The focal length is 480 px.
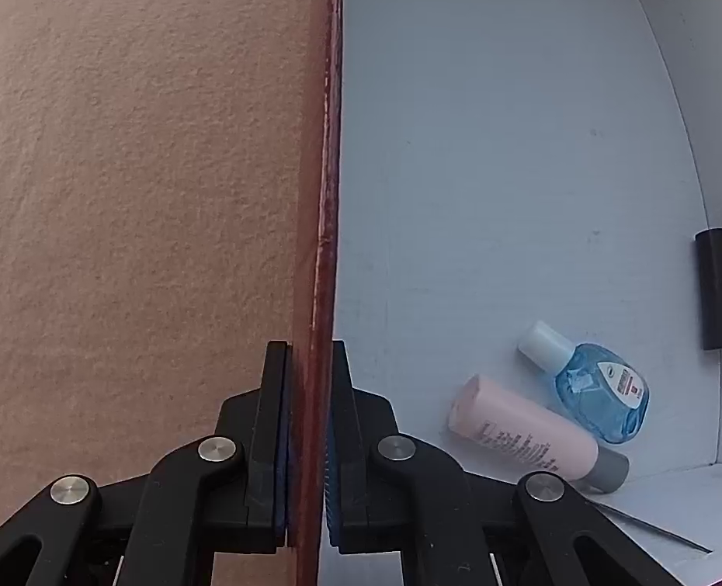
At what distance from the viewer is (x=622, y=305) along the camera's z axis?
17.6cm

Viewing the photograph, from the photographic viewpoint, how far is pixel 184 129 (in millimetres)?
171

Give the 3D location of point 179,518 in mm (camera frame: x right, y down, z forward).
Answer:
(-26, 35, 64)

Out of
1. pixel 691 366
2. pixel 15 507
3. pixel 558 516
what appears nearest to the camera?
pixel 558 516

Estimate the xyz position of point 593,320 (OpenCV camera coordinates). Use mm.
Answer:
(92, 13, 173)

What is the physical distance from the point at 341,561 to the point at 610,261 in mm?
153

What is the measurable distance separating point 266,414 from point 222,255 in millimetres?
90

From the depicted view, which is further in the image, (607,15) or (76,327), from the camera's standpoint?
(607,15)

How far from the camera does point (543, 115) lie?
0.612 feet

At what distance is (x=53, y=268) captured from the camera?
0.16 metres

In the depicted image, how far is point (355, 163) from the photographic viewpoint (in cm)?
17.3

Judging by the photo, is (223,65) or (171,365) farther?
(223,65)

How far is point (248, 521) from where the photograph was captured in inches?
2.71

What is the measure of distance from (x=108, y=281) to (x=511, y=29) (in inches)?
8.20

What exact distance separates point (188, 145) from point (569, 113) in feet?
0.54

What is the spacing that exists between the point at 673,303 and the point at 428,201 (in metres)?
0.12

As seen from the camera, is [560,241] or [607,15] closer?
[560,241]

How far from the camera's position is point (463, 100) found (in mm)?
183

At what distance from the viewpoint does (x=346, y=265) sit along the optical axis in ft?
0.55

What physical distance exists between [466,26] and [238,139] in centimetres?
11.7

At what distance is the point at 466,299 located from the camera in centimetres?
16.9

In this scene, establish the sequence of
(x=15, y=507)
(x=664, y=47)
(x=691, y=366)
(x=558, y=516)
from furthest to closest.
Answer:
1. (x=664, y=47)
2. (x=691, y=366)
3. (x=15, y=507)
4. (x=558, y=516)

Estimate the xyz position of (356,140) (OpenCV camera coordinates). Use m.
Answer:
(-0.001, -0.057, 0.175)
